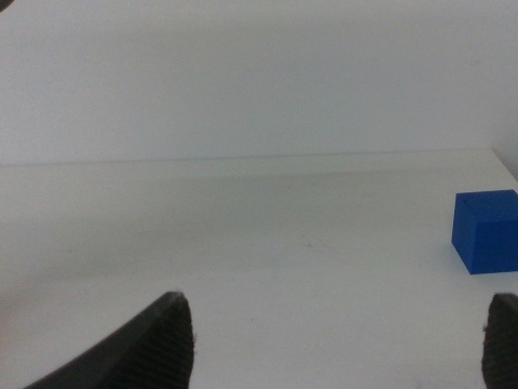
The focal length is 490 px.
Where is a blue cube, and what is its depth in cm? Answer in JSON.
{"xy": [494, 219], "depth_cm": 37.6}
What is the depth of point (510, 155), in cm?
65.0
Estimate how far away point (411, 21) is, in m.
0.576
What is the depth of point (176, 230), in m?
0.491
